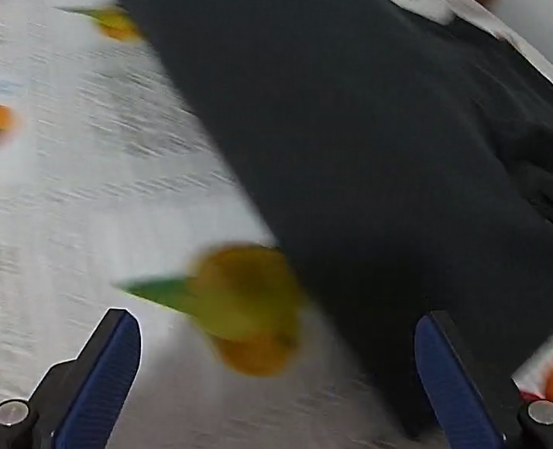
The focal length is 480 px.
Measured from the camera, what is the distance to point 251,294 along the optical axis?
0.192 m

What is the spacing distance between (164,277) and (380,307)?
0.085 meters

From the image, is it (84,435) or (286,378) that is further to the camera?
(286,378)

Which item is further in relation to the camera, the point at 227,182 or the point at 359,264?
the point at 227,182

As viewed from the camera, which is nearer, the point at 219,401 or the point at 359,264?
the point at 219,401

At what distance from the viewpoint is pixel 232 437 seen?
0.498ft

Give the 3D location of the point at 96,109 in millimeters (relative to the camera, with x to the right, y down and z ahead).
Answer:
(-97, -61, 238)

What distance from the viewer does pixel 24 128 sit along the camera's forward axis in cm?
21.4

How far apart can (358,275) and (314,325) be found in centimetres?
2.9

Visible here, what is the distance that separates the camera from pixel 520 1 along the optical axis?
2.311ft

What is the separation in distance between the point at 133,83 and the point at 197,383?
7.05 inches

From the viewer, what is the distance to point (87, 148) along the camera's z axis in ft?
0.719

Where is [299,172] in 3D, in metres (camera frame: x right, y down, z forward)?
(0.009, -0.021, 0.194)

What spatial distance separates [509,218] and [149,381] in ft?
0.490

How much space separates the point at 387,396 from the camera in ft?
0.564

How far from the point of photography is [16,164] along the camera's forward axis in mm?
199

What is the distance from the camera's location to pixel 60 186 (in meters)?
0.199

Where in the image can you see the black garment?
[348, 136]
